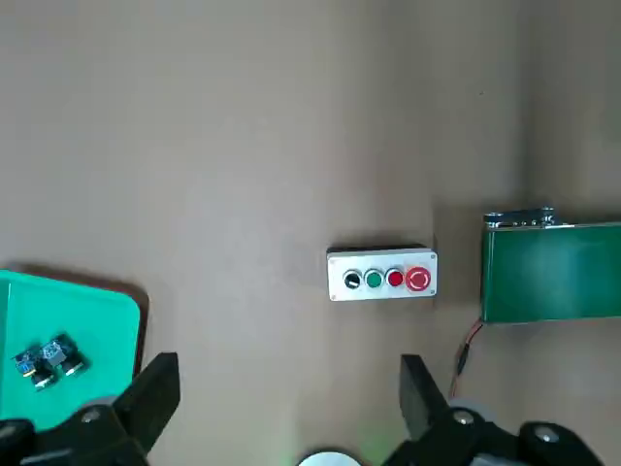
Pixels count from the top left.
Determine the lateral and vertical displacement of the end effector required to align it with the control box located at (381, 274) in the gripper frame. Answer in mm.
right by 109 millimetres / down by 59 millimetres
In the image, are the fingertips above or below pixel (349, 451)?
above
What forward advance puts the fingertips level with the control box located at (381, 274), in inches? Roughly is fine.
approximately 17 inches
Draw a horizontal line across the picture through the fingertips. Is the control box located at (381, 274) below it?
no
